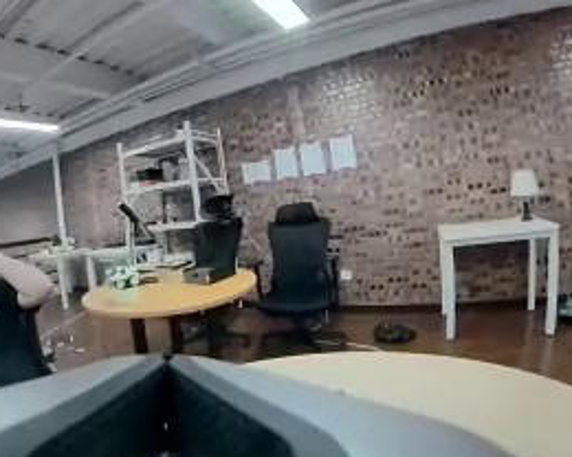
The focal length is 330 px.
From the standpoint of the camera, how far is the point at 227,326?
3.00 meters

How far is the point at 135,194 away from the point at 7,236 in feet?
9.74

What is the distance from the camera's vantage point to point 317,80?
3.05 m

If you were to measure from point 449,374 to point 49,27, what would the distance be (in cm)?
342.7

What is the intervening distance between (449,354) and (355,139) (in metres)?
1.84

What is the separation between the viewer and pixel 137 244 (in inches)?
146.14

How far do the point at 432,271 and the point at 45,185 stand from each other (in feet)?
16.46

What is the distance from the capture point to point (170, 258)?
3.34 m

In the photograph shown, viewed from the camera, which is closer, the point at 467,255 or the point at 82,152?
the point at 467,255

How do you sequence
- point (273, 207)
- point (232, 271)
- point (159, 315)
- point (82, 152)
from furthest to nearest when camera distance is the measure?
point (82, 152)
point (273, 207)
point (232, 271)
point (159, 315)

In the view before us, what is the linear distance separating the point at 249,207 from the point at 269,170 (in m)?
0.43

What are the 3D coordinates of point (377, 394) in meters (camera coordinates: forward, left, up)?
(0.695, -0.201, -0.339)

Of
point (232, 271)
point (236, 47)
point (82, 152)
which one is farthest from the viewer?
point (82, 152)

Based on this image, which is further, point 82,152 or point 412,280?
point 82,152

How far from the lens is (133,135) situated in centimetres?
383.4

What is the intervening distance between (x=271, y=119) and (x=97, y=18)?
1902mm

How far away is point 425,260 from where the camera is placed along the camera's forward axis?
295.8 cm

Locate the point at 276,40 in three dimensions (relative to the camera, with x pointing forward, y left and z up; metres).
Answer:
(2.770, 0.010, 1.656)

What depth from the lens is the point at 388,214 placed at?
3018 millimetres

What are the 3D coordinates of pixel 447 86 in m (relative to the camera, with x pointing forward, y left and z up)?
(2.712, -1.398, 1.123)

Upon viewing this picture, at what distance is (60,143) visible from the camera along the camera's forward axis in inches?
163.43

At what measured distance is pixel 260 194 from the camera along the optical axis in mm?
3373

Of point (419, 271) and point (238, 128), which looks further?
point (238, 128)
